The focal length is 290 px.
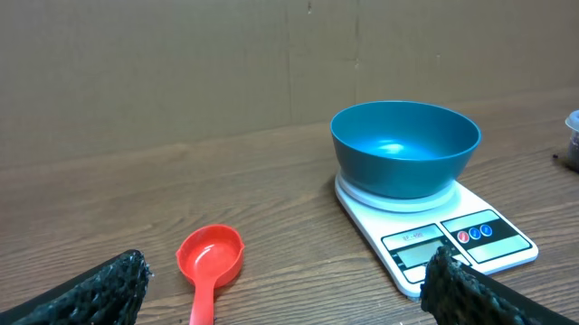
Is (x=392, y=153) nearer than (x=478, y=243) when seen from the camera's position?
No

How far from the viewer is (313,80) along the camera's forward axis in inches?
23.72

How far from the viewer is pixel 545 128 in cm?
54.5

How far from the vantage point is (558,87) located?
29.42 inches

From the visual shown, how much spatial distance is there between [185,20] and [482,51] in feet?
2.104

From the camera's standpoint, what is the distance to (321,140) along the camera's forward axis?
0.562 m

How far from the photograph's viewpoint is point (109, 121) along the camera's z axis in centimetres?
54.1

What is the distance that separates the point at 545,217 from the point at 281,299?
12.77 inches

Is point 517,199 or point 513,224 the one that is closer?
point 513,224

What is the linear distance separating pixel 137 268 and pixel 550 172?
0.537 meters

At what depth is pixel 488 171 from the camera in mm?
432

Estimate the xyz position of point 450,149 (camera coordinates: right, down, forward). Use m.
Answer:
(0.200, -0.018, 0.368)

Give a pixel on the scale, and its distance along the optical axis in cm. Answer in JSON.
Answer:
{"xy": [452, 225], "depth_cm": 31.3}

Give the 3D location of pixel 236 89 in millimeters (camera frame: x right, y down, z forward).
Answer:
(-106, -144, 574)

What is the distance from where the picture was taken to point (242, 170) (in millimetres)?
482

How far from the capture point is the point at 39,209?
42.1cm

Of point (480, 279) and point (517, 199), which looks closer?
point (480, 279)

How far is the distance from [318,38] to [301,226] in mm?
384
